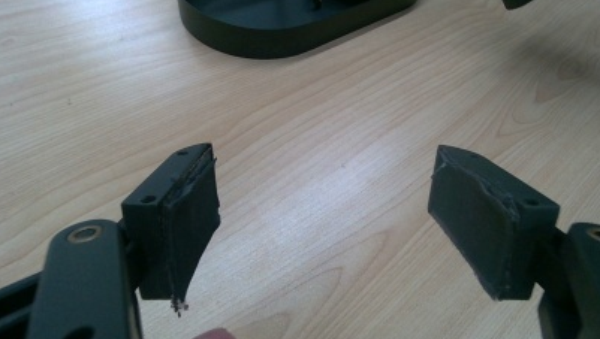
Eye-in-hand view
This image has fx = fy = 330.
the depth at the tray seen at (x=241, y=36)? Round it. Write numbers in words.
twenty-seven centimetres
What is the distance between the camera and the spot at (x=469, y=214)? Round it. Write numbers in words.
nine centimetres
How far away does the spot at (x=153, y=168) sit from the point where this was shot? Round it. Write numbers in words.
twenty-one centimetres
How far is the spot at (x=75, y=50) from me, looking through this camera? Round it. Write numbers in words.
twenty-six centimetres
